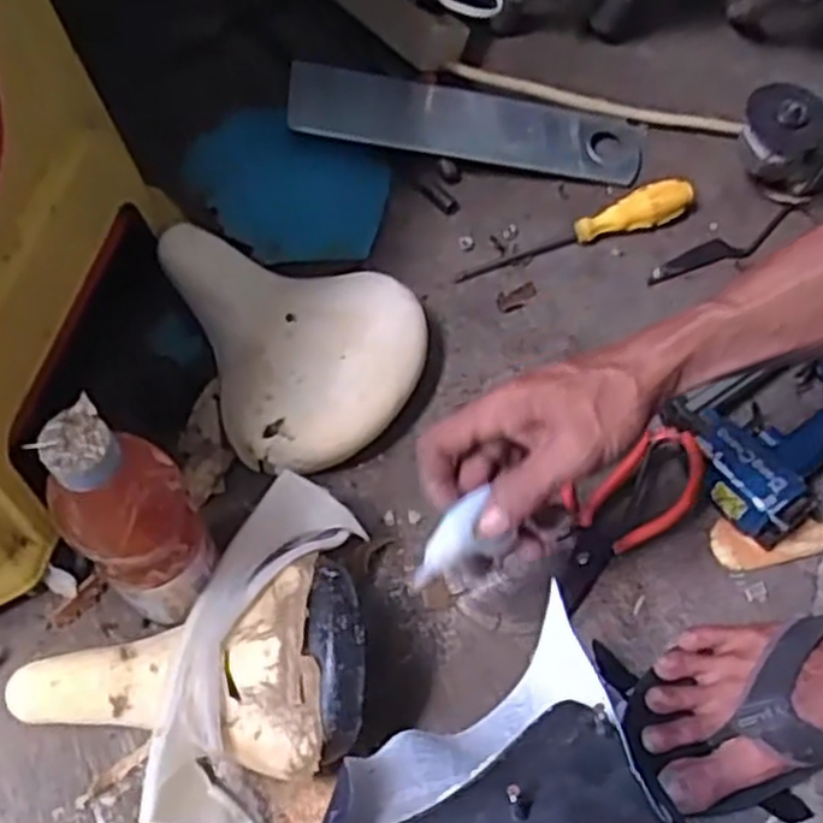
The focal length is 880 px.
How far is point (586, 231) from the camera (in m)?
0.73
